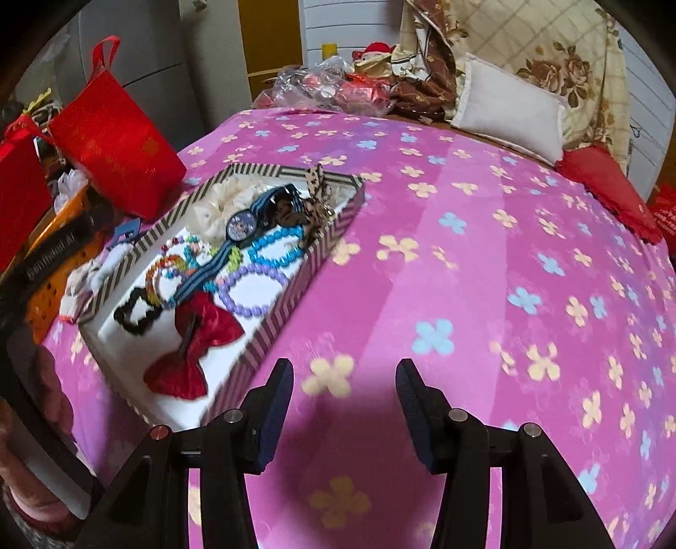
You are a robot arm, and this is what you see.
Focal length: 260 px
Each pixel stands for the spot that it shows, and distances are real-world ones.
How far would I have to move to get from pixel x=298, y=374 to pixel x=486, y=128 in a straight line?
0.883 m
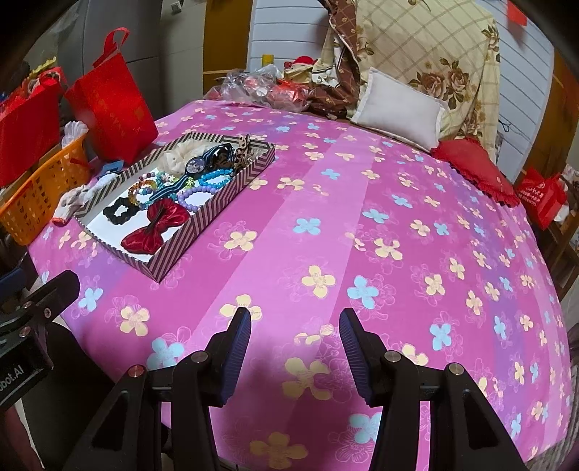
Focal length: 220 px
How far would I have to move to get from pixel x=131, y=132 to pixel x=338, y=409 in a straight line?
0.587 m
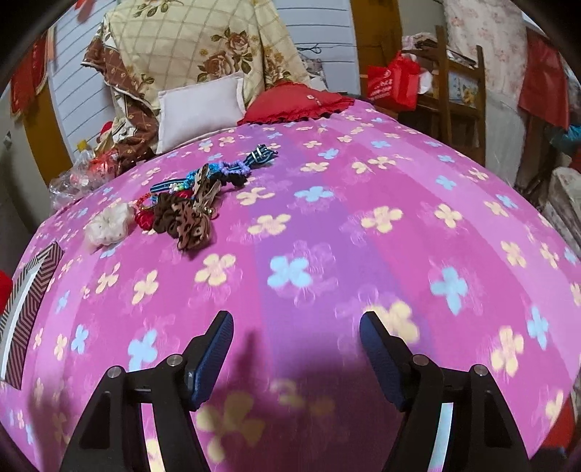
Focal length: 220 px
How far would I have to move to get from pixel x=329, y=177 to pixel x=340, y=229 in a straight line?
0.118 m
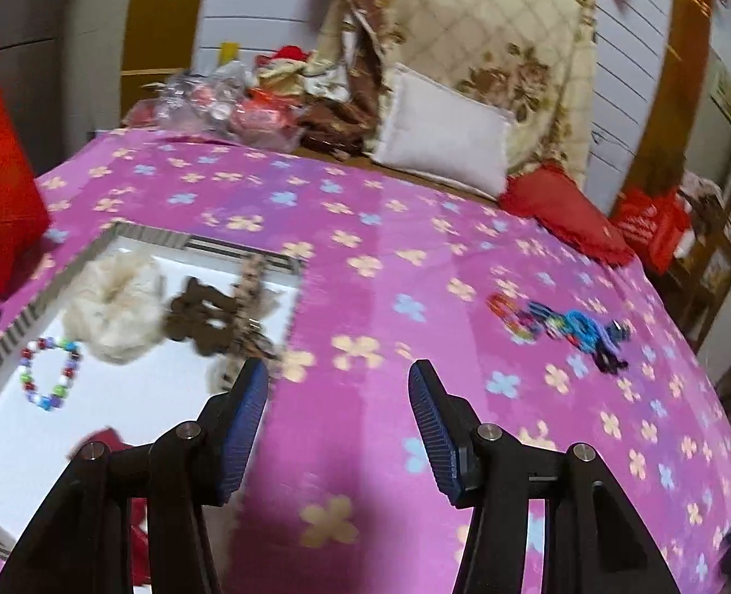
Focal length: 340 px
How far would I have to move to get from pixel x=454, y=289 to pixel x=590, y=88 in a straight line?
0.992 m
